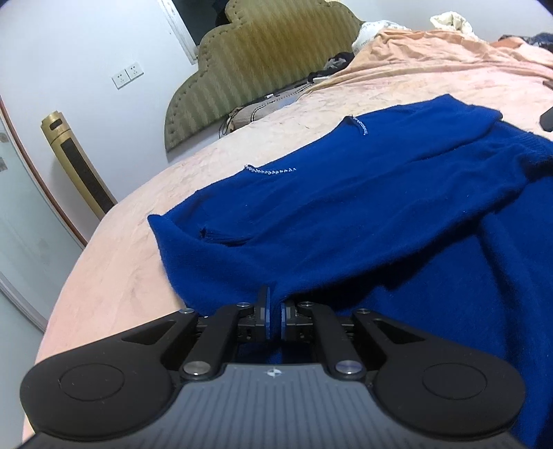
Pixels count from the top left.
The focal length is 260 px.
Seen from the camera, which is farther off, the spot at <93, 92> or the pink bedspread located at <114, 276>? I think the spot at <93, 92>.
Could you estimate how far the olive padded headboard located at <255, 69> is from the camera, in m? 1.405 meters or so.
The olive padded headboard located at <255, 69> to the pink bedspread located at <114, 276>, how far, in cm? It comes to 152.4 centimeters.
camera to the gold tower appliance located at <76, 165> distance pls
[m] I'd say 0.945 meters.
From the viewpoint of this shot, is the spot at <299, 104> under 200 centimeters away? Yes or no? Yes
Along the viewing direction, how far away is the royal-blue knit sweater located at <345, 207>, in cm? It's about 21.3 centimeters away.
